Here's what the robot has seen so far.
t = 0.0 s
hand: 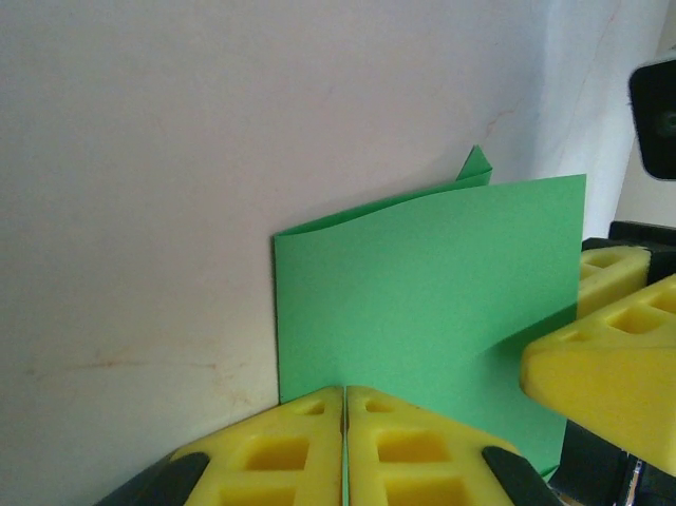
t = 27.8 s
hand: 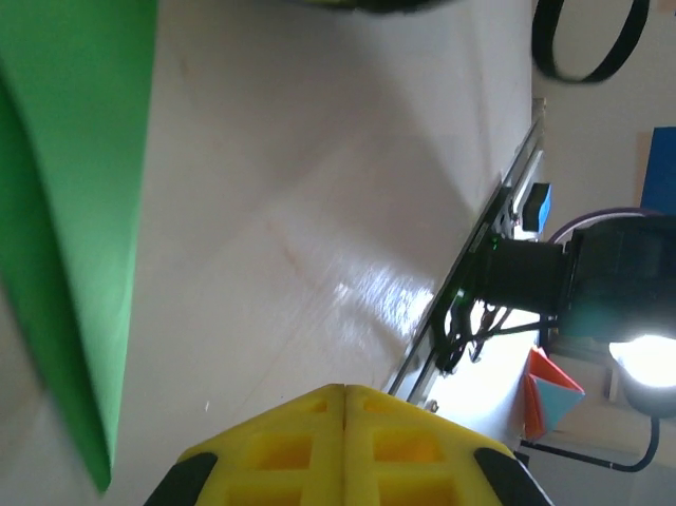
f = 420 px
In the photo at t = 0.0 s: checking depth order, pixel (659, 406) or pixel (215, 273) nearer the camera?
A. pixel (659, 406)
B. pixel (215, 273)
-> B. pixel (215, 273)
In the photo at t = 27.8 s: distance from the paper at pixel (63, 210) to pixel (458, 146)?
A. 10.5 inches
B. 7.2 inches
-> A. 10.5 inches
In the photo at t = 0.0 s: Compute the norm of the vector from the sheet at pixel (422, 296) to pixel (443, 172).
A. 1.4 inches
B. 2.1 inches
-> A. 1.4 inches
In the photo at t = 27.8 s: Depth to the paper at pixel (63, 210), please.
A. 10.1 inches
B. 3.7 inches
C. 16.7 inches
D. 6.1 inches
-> B. 3.7 inches
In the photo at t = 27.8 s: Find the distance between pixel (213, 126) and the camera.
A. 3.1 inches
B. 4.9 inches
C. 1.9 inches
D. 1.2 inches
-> B. 4.9 inches
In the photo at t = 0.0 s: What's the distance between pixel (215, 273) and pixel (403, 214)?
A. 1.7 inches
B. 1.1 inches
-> A. 1.7 inches
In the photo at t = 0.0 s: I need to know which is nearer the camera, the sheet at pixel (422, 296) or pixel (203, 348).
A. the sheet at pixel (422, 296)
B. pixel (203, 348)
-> B. pixel (203, 348)
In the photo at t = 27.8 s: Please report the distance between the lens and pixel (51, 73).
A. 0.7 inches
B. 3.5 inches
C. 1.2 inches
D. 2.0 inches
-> B. 3.5 inches
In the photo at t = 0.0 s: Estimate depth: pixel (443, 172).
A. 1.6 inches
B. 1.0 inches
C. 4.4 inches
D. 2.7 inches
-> C. 4.4 inches
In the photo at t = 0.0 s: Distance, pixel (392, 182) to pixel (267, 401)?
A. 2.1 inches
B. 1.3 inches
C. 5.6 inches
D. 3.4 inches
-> A. 2.1 inches
